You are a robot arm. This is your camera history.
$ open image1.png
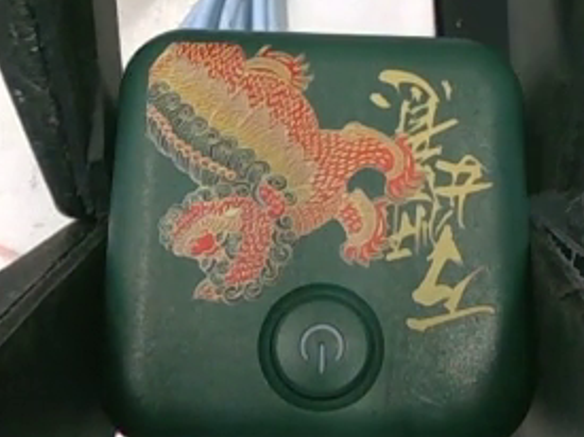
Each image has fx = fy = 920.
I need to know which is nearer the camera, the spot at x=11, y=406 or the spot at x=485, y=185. The spot at x=11, y=406.
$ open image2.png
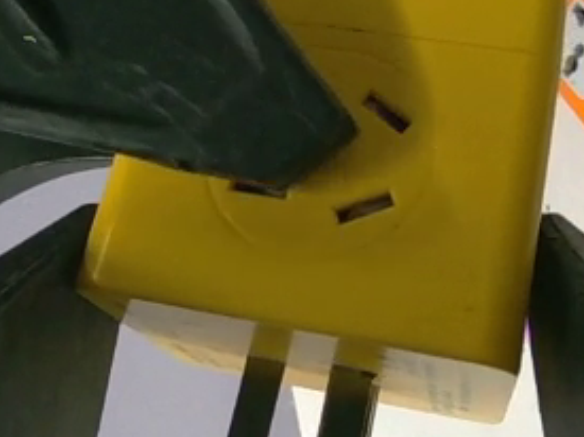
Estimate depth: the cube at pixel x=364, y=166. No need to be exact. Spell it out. Five inches.
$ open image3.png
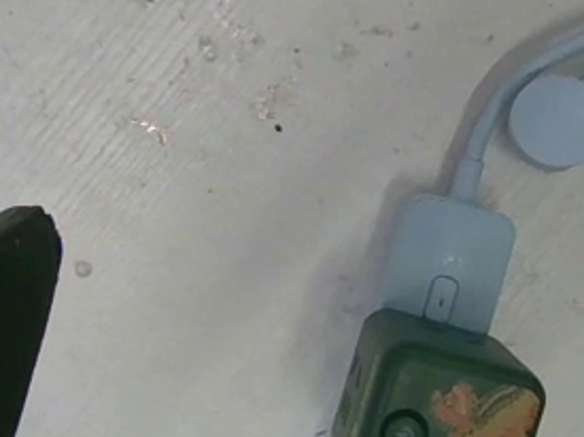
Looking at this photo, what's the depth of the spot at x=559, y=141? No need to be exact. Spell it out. Thirteen inches.
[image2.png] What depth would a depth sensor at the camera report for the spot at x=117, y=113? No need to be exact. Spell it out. Four inches.
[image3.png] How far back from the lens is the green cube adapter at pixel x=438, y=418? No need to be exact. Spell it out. Twelve inches.
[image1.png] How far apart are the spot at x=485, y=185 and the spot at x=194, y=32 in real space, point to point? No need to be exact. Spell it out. Two inches.
